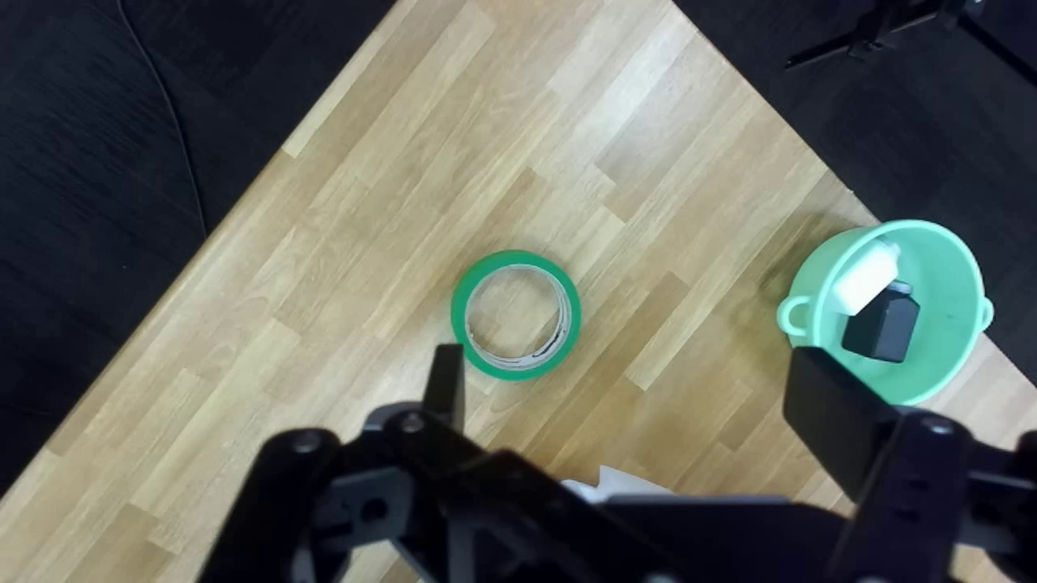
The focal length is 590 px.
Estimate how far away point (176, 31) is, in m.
1.053
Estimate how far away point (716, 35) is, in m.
1.270
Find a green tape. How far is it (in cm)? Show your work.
Position in the image: (513, 369)
Opposite edges: (451, 315), (581, 315)
Size in pixels = 581 − 451 = 130 px
Physical size ≈ 9.9 cm
Depth = focal length × physical size / size in pixels = 590 × 9.9 / 130 = 44.9 cm
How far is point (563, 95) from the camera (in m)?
0.452
